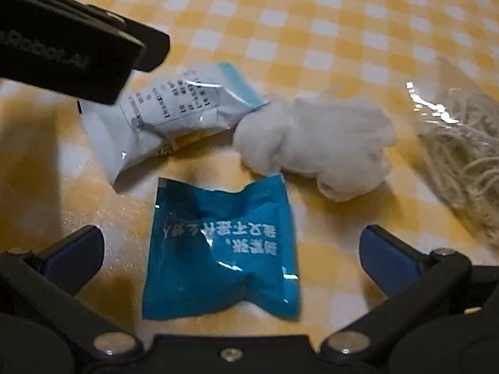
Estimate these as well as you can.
I'd like to know which is nearer the camera: the cloth at column 313, row 5 or the blue packet at column 221, row 249.
=> the blue packet
Not the length, the width: how wide is the blue packet at column 221, row 249? Use inches.
=> 2.5 inches
